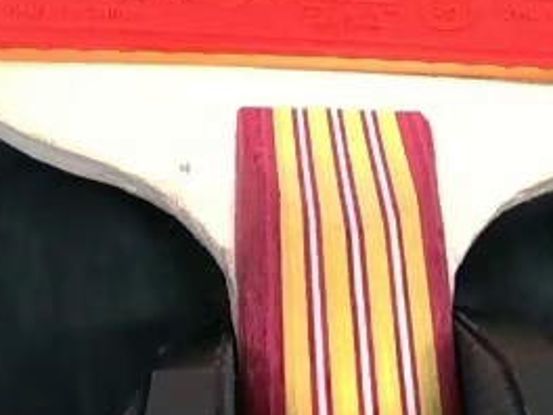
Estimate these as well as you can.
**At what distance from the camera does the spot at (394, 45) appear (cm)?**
Depth: 11.8 cm.

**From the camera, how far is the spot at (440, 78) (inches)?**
About 4.6 in from the camera.

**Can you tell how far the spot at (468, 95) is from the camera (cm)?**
The depth is 11.7 cm.

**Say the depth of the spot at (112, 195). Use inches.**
4.5 in, roughly.

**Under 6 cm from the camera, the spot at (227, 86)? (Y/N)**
N

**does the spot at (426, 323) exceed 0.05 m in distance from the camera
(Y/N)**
Y

